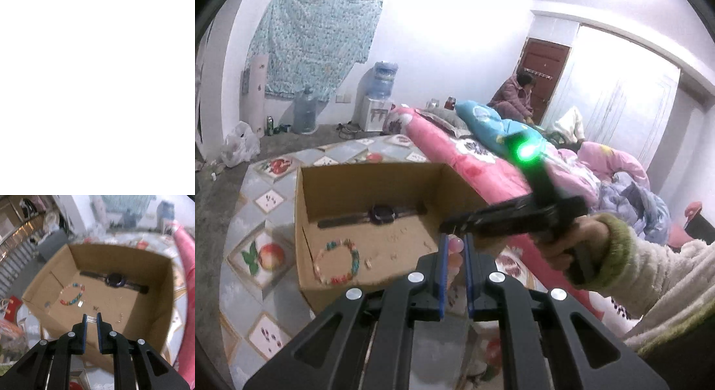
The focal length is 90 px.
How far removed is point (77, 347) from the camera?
0.214 ft

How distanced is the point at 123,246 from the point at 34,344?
37.9cm

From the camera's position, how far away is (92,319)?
0.721 feet

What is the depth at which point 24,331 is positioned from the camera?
0.821ft

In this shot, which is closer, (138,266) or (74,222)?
(138,266)

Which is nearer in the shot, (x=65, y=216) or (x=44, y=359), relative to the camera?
(x=44, y=359)

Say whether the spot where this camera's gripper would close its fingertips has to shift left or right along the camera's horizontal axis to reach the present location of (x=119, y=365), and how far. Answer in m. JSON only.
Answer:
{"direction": "right", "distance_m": 0.023}

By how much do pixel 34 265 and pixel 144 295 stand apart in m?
2.084

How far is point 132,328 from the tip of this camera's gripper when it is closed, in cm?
11.2

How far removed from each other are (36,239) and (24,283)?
865mm

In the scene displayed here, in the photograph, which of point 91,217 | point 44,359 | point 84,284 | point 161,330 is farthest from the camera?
point 91,217

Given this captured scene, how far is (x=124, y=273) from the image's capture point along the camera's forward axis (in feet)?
0.790

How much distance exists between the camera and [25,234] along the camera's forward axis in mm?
1447

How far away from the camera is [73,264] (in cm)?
30.7

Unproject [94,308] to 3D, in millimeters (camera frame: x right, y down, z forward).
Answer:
(-7, 42, 236)

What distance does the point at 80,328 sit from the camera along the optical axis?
8.9 cm

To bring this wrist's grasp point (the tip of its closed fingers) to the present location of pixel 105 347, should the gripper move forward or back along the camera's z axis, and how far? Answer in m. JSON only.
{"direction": "back", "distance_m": 0.061}

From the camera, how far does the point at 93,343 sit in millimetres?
189

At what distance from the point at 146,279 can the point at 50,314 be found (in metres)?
0.293

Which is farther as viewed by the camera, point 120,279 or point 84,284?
point 84,284

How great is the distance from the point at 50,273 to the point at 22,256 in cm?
240.0

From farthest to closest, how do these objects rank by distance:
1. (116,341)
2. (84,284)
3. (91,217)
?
(91,217) → (84,284) → (116,341)

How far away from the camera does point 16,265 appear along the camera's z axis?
154.8 cm

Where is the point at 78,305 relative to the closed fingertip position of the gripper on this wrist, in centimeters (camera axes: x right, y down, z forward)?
(-4.6, -0.2, 12.4)

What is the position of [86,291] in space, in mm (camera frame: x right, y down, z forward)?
(-34, -2, 272)

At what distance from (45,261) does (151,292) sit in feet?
5.951

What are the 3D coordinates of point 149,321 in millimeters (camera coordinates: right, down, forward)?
(120, 66, 181)
